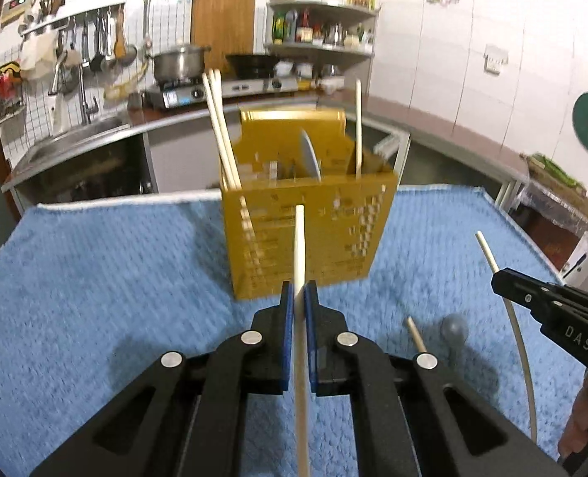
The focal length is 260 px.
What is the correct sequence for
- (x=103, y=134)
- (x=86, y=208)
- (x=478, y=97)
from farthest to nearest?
(x=478, y=97), (x=103, y=134), (x=86, y=208)

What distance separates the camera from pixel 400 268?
11.78 inches

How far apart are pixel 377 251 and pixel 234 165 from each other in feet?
0.687

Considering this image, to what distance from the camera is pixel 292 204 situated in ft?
0.630

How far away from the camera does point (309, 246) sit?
0.227 metres

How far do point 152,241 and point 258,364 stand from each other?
11.40 inches

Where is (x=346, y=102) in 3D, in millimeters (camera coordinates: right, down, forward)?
(266, -682, 1144)

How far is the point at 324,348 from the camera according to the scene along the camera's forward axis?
0.259 ft

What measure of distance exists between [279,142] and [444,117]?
152.3 cm

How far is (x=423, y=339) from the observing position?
0.222 metres

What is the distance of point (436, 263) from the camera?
1.012 feet

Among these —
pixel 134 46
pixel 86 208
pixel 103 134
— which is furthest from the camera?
pixel 134 46

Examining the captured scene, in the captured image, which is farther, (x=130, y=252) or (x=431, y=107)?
(x=431, y=107)

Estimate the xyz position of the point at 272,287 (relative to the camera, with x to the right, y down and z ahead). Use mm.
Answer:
(-21, 48, 249)

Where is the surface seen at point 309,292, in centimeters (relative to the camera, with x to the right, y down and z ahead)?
(0.7, 2.4, 11.2)

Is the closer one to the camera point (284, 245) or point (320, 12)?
point (284, 245)

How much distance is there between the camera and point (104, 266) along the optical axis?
0.258m

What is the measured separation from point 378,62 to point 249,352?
1876 millimetres

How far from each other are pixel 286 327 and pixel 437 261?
0.980 feet

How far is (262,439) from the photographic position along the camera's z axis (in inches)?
5.84

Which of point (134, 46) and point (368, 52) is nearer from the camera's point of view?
point (134, 46)

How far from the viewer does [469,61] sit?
0.939 m

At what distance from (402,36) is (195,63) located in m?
1.277
